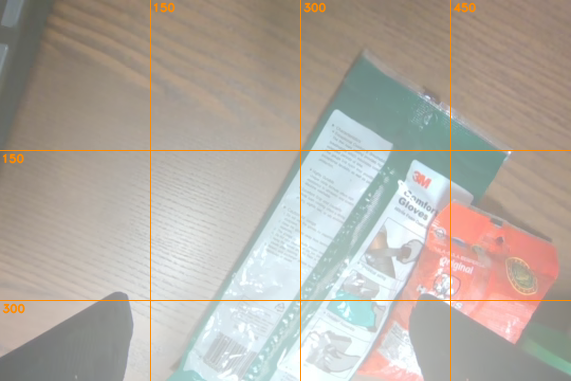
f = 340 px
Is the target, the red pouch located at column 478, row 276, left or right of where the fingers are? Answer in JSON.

{"answer": "right"}

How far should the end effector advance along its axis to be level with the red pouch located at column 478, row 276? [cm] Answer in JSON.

{"answer_cm": 12.5}

